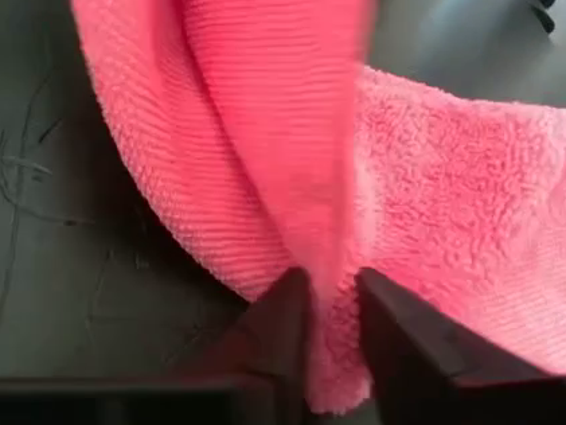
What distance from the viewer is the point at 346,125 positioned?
0.108 metres

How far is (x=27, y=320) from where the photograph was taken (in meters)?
0.088

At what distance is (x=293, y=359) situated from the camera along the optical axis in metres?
0.072

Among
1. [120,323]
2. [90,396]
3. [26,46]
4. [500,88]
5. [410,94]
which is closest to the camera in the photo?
[90,396]

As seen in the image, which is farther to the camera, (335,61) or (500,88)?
(500,88)

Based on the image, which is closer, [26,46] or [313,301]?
[313,301]

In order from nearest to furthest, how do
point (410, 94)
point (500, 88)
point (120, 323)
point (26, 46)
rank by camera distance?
point (120, 323) → point (26, 46) → point (410, 94) → point (500, 88)

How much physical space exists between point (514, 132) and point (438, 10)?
0.471 feet

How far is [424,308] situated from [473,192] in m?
0.069

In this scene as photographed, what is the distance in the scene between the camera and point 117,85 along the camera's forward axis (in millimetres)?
102

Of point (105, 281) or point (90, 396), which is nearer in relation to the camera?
point (90, 396)

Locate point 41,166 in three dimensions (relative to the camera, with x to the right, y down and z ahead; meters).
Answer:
(-0.058, -0.011, 0.106)

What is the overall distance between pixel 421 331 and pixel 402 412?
16 millimetres

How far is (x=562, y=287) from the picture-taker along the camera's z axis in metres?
0.146

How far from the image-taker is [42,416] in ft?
0.118

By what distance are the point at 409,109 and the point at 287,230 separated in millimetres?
69

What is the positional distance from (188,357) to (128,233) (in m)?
0.033

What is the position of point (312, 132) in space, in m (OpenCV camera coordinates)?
(0.007, -0.020, 0.108)

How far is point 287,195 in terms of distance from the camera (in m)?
0.108

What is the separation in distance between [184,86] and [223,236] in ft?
0.133

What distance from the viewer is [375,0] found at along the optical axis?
223mm

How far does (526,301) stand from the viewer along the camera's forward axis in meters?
0.136

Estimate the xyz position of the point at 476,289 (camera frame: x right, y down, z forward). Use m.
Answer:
(0.057, 0.023, 0.127)
